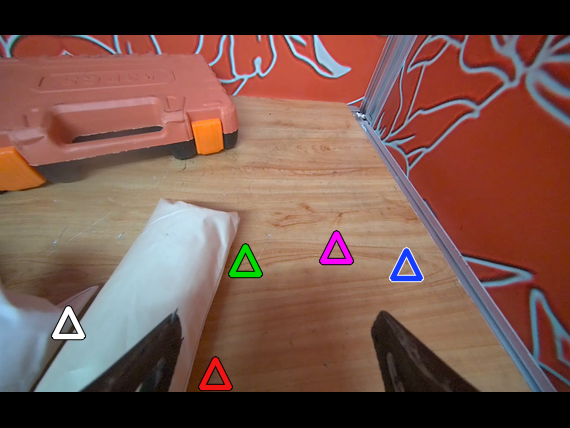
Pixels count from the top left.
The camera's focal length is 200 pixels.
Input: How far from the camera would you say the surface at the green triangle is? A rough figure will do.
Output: Roughly 188 mm.
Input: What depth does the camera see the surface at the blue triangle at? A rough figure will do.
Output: 206 mm.
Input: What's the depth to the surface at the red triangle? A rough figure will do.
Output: 136 mm, roughly.
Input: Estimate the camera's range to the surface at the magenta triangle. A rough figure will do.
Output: Roughly 208 mm.
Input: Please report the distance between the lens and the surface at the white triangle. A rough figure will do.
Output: I'd say 126 mm.
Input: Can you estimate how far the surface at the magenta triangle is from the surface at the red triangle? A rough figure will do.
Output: I get 143 mm.
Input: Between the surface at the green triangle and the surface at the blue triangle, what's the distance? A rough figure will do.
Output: roughly 165 mm
